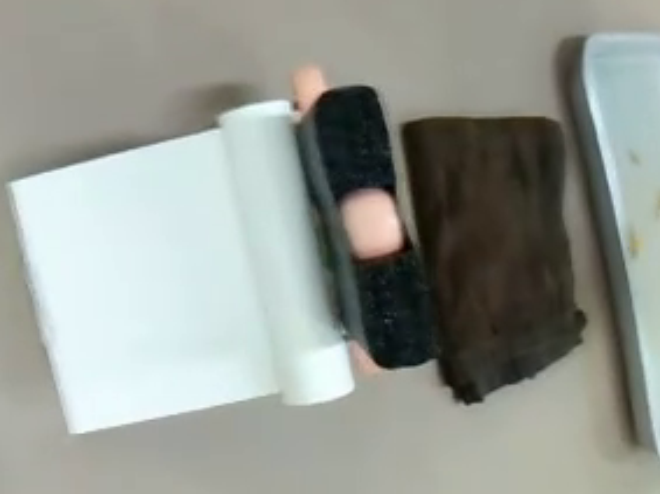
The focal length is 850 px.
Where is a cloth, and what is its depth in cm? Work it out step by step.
Position in the image: (481, 173)
Opposite edges: (480, 120), (517, 381)
Apparent size = sqrt((517 - 480)**2 + (381 - 120)**2) = 264 px
Physical size ~ 16.4 cm
Distance = focal length * physical size / apparent size = 850 * 16.4 / 264 = 52.8 cm
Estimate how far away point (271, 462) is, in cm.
39.3
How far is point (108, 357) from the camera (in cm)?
32.1
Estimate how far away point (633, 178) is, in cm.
66.1
